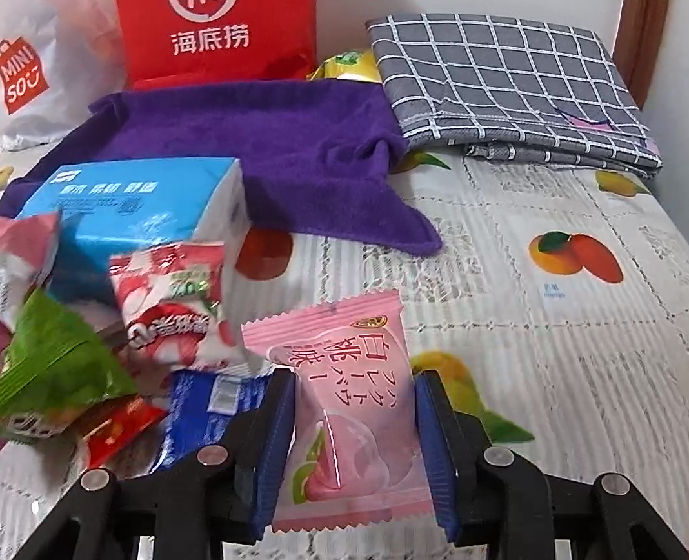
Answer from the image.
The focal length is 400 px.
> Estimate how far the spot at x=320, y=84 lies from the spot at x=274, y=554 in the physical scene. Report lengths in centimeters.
approx. 41.2cm
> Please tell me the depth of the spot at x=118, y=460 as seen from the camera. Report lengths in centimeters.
approx. 15.1cm
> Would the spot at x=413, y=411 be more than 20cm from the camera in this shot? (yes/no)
no
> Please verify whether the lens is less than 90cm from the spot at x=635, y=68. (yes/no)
yes
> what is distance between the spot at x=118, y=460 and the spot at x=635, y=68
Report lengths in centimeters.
approx. 73.2cm
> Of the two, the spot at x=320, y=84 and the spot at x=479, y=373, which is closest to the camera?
the spot at x=479, y=373
